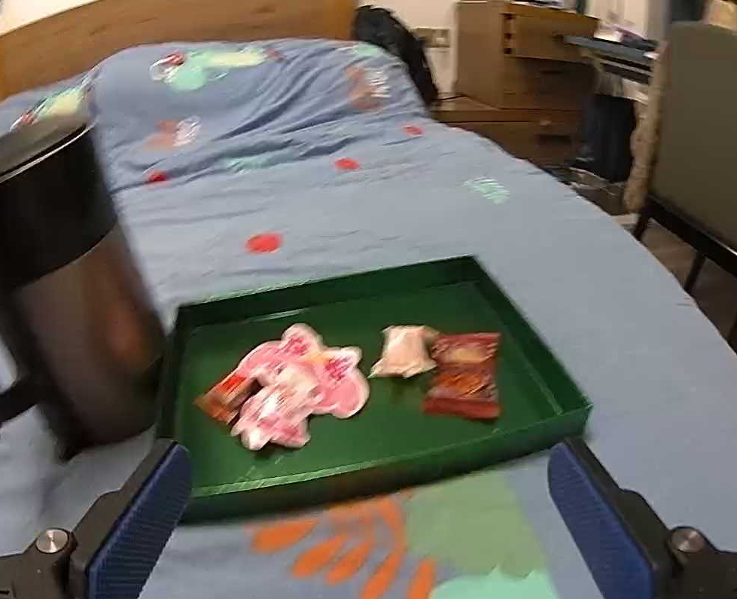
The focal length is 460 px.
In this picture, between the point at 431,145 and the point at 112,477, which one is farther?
the point at 431,145

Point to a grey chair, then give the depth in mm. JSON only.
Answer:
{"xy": [730, 169], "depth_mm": 706}

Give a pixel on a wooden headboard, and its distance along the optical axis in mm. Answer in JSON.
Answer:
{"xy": [173, 19], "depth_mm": 1407}

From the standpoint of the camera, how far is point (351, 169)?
0.775 metres

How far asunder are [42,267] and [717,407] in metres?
0.529

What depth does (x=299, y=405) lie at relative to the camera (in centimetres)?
33.6

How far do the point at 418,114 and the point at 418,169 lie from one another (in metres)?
0.431

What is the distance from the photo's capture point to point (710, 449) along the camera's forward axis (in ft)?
0.915

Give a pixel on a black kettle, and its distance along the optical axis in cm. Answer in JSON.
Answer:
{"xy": [60, 290], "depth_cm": 25.5}

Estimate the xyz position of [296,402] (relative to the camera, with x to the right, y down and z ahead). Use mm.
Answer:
(-54, 76, 337)

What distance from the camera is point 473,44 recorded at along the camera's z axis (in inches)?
65.08

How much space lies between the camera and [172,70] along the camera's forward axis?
1079 millimetres

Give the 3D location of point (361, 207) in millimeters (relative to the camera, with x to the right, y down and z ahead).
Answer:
(-9, -127, 636)

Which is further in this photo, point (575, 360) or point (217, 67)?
point (217, 67)

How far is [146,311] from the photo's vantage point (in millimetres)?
338

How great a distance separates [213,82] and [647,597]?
4.259 ft

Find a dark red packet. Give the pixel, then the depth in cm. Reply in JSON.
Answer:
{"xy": [463, 377], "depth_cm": 35.4}

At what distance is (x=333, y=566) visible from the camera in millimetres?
236

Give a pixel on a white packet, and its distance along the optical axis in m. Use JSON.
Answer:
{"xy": [403, 352], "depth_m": 0.364}

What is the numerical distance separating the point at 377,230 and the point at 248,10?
1435mm

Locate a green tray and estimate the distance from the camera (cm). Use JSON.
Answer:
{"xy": [354, 471], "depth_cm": 26.5}

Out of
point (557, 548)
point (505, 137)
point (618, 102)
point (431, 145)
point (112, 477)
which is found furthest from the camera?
point (505, 137)

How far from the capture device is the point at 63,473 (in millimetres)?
285
